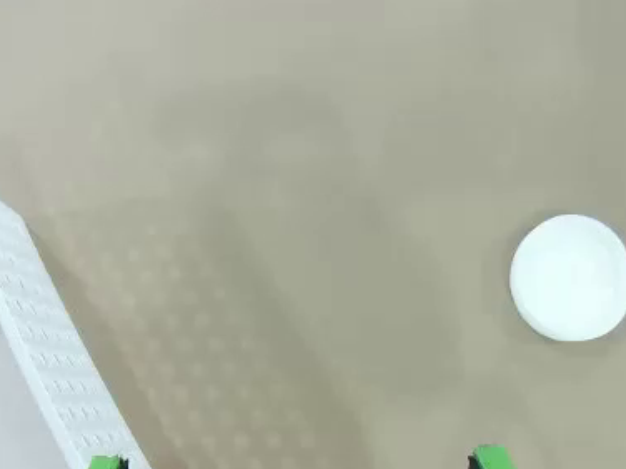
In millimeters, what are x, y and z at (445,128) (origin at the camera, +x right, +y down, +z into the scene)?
(59, -48, 265)

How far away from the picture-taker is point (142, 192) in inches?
10.60

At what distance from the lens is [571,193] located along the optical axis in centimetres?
25.4

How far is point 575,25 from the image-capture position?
27.3 centimetres

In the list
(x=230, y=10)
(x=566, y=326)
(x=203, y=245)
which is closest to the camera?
(x=566, y=326)

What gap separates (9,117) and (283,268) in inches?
6.64

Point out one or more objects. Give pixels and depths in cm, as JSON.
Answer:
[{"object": "small white round cap", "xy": [571, 280], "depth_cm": 23.7}]

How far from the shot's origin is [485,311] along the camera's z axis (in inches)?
9.66

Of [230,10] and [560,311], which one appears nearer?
[560,311]

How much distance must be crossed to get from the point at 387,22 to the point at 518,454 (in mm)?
207

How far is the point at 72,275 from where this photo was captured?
10.37 inches

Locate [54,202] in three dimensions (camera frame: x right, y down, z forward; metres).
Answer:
(-0.124, -0.018, 0.272)

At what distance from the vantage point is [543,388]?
0.775ft

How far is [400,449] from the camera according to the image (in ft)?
0.773

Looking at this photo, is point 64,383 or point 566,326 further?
point 566,326

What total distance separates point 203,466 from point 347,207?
0.419 feet

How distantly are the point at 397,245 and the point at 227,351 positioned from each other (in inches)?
3.35

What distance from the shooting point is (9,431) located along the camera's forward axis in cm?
24.8
